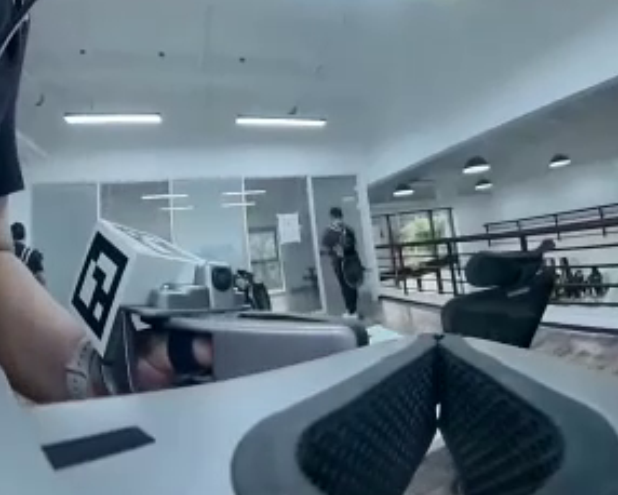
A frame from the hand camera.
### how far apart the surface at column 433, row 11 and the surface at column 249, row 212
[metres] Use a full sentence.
The segment joining the surface at column 433, row 11 and the surface at column 249, row 212 has a length of 3.969 metres.

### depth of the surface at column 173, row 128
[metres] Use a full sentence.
From the viewpoint of this photo, the surface at column 173, row 128 is 5.003 metres away.

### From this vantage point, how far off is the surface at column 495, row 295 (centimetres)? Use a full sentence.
Along the camera's viewing axis, the surface at column 495, row 295 is 98.2 centimetres out.

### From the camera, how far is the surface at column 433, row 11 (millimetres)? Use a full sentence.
The surface at column 433, row 11 has a depth from the camera of 2911 millimetres.

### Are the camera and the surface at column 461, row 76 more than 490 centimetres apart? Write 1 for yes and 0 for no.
0

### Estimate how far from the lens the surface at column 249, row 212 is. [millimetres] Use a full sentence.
The surface at column 249, row 212 appears at a camera distance of 5411 millimetres.

